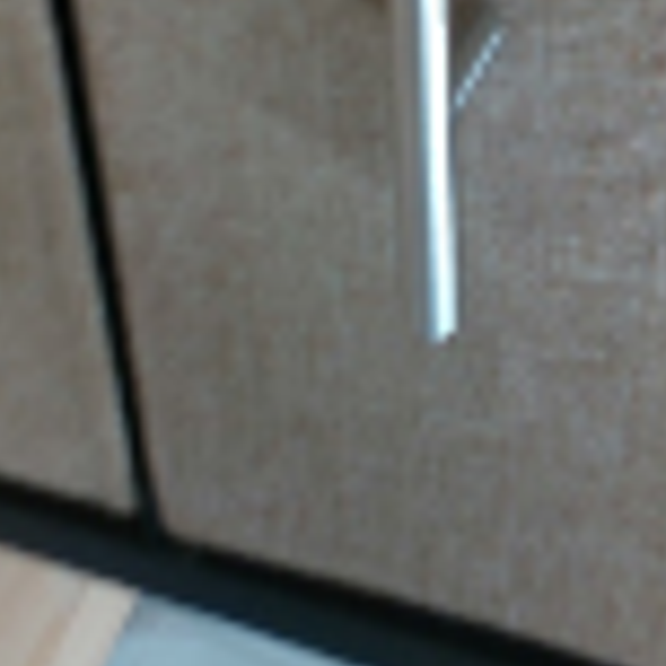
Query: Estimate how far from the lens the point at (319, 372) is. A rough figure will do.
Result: Roughly 30 cm
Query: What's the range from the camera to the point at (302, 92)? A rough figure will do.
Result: Roughly 27 cm
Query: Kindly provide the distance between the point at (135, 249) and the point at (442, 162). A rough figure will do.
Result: Roughly 10 cm
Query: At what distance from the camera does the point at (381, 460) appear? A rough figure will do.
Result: Roughly 30 cm
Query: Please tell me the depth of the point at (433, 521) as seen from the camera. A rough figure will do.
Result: Roughly 30 cm
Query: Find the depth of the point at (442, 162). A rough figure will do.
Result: Roughly 24 cm
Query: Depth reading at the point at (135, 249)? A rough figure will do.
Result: Roughly 31 cm
